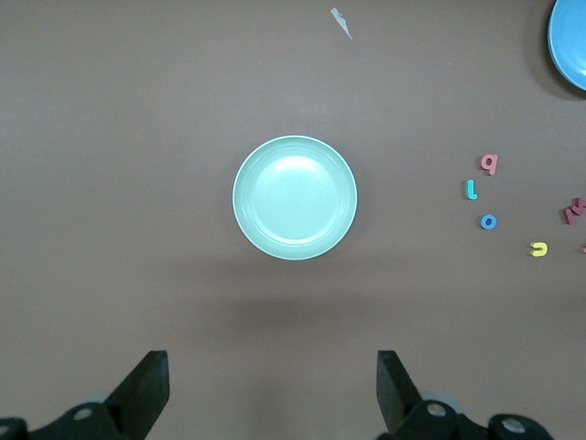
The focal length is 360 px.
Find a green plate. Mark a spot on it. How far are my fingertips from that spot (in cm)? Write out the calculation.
Where the fingertips would meet: at (273, 358), depth ≈ 16.4 cm
Green plate: at (294, 196), depth ≈ 57.9 cm
Ahead = object depth − fingertip depth = 57.9 − 16.4 = 41.5 cm
Right of the fingertips ≈ 0.8 cm
Down from the fingertips ≈ -10.7 cm
Straight-line distance = √(ahead² + right² + down²) = √(41.5² + 0.8² + (-10.7)²) = 42.9 cm
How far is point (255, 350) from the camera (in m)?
0.62
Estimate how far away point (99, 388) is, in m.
0.63
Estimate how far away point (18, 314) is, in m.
0.61
